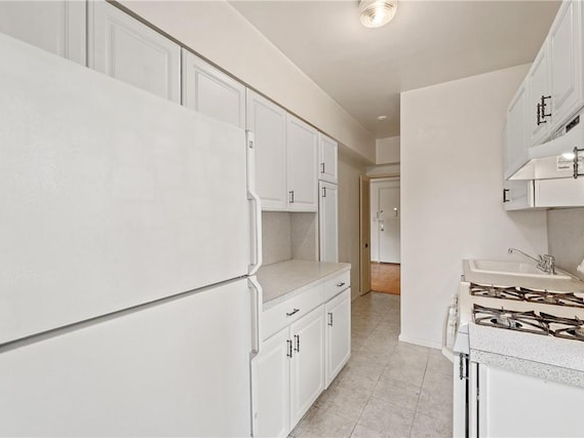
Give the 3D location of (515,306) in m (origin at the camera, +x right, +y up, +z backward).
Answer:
(1.15, -0.45, -1.48)

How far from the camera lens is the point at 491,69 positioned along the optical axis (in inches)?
105

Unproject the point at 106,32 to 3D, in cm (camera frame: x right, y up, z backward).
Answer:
(-78, 79, -123)

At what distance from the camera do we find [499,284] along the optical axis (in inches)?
75.9

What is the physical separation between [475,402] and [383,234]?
6.88 meters

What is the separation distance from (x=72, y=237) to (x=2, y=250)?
116 mm

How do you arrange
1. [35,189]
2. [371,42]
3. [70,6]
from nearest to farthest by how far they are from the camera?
[35,189]
[70,6]
[371,42]

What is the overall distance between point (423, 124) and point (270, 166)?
73.9 inches

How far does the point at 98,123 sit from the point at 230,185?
492 mm

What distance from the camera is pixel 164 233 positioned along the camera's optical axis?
861 mm

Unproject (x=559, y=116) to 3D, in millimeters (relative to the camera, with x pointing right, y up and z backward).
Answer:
(1187, 455, -1276)

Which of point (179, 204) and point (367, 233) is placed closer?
point (179, 204)

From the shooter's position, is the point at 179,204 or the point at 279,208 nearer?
the point at 179,204

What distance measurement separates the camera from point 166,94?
1.45m

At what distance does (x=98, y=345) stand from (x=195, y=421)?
472 millimetres

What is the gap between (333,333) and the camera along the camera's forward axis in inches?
88.6

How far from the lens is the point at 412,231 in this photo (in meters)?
3.11

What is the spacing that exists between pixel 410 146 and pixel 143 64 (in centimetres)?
266

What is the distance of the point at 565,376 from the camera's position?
0.96m

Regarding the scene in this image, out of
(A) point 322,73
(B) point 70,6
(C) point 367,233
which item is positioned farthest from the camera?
(C) point 367,233

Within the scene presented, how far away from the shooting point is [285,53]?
7.88 ft

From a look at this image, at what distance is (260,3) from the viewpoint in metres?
1.83
